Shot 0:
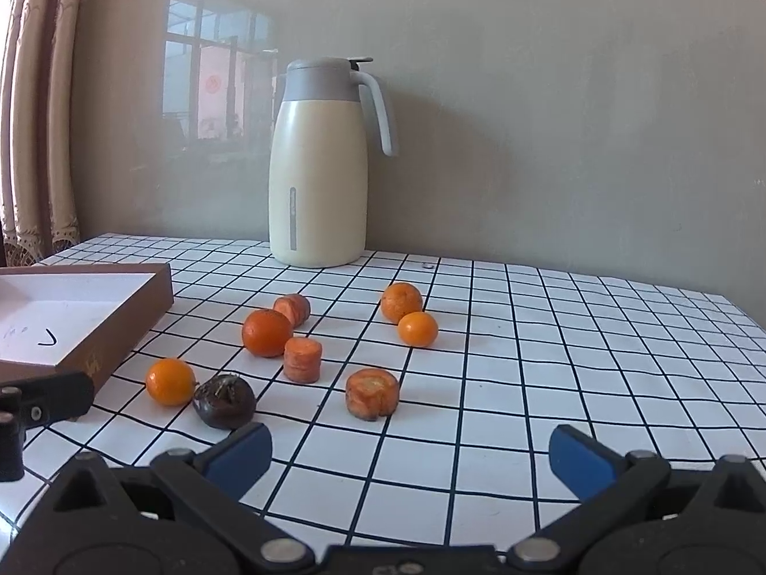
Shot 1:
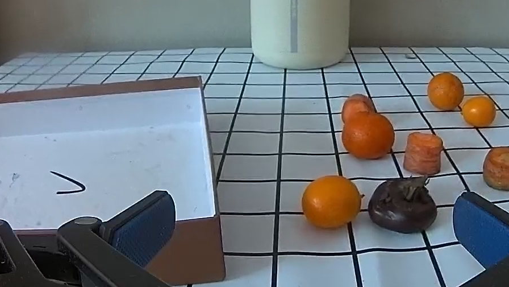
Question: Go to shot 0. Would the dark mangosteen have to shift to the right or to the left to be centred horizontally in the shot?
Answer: right

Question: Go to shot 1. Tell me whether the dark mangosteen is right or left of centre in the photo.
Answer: right

